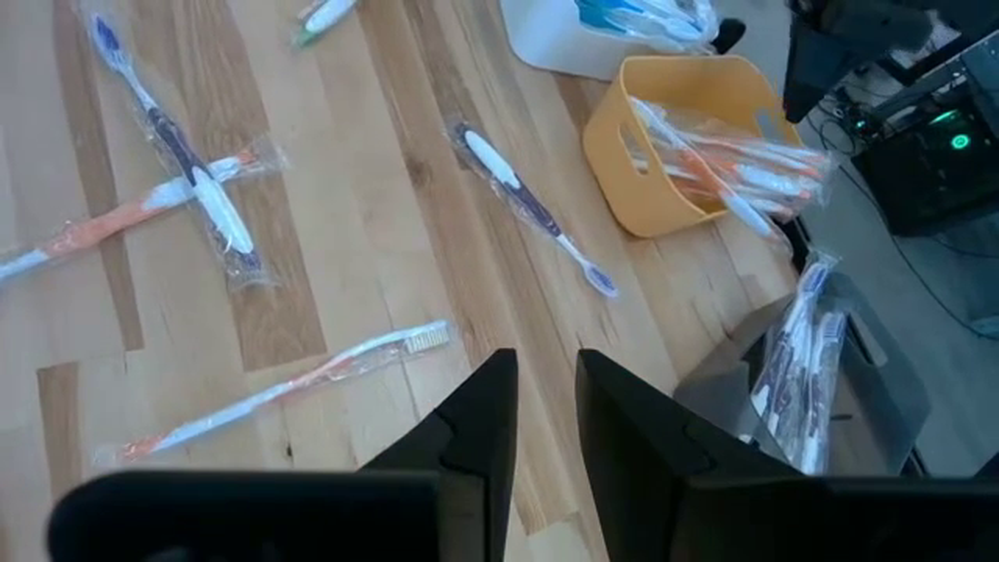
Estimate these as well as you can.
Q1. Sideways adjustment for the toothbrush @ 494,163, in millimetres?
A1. left by 17 mm

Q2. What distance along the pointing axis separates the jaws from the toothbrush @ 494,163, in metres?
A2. about 0.316 m

